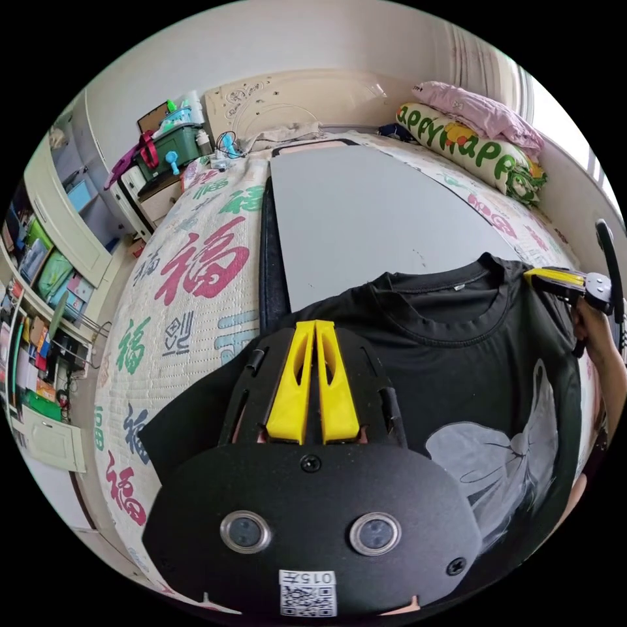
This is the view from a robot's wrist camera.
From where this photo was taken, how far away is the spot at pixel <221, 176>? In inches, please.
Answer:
That's 27.2in.
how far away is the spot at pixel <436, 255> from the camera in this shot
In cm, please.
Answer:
Estimated at 25.9cm.
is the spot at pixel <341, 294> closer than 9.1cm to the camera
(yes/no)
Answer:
No.
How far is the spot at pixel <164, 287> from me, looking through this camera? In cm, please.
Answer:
32.2cm or so.
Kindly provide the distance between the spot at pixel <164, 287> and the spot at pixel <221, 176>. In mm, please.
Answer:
Around 772mm.
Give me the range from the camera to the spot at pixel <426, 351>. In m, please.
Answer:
0.186m from the camera.
